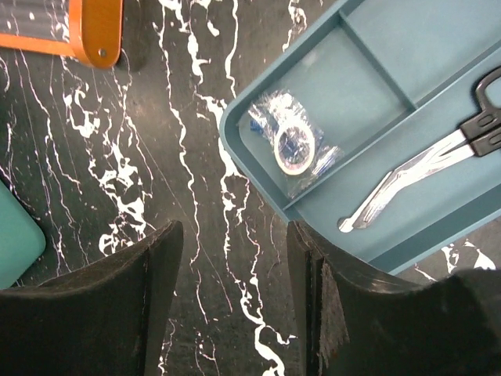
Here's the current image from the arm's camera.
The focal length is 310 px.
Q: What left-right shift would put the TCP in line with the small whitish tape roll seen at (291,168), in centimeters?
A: 3.7 centimeters right, more or less.
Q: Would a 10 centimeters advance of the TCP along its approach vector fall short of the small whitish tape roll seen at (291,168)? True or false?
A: false
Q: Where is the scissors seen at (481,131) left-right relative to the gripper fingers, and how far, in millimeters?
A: 150 millimeters right, approximately.
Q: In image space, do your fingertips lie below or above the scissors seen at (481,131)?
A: The fingertips appear below the scissors seen at (481,131) in the image.
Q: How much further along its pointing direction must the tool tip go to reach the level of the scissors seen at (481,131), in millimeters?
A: Looks like 62 millimeters.
